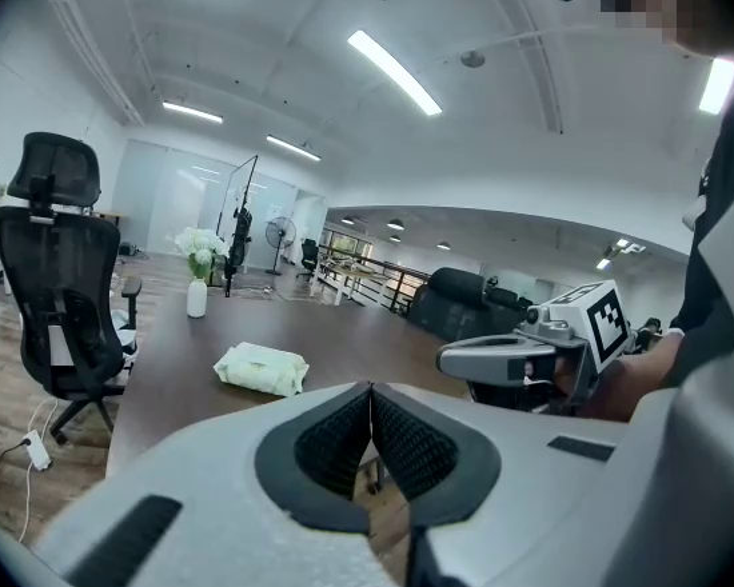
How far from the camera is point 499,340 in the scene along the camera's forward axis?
0.200 m

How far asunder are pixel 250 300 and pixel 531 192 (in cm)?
319.0

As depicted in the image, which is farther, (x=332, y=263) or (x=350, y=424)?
(x=332, y=263)

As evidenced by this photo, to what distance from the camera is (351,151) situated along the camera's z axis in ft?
14.400

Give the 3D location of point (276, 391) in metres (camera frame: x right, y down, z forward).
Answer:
(-0.186, 0.206, 0.379)

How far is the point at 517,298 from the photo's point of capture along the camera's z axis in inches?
72.04

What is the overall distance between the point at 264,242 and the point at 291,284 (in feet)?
4.491

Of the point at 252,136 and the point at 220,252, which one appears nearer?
the point at 220,252

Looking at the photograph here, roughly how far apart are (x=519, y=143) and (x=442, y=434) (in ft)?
11.649

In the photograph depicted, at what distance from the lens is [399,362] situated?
68.7 centimetres

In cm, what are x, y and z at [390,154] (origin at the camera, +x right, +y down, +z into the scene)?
(50.6, -301.1, 378.0)

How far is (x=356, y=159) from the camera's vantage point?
4.674m

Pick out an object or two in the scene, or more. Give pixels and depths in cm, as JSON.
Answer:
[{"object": "pack", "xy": [262, 368], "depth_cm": 37.3}]

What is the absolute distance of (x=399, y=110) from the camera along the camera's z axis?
268.3 centimetres

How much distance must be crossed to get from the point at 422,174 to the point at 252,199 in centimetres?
383.9

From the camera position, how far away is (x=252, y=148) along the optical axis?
3771mm

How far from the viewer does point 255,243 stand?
4416mm

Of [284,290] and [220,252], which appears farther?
[284,290]
